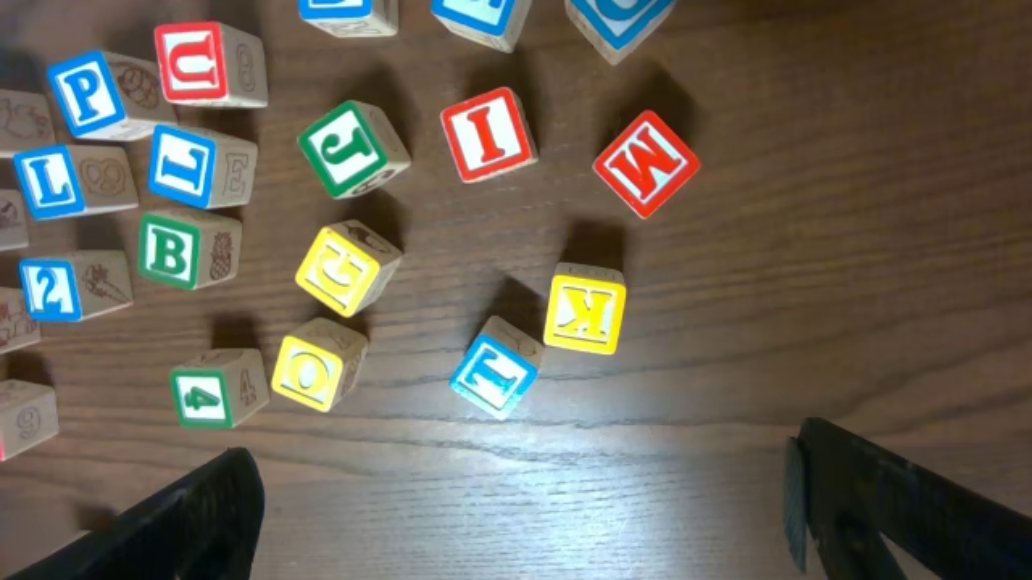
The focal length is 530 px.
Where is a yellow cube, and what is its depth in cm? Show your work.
Position in the image: (589, 290)
Opposite edges: (549, 303), (623, 314)
Size in the image = √((623 − 549)² + (314 − 303)²) = 75 px
Real size ≈ 3.0 cm
Depth = focal length × real size ÷ size in the image = 530 × 3.0 ÷ 75 = 21.2 cm
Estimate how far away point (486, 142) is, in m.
0.20
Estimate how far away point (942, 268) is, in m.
0.22
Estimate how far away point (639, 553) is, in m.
0.27
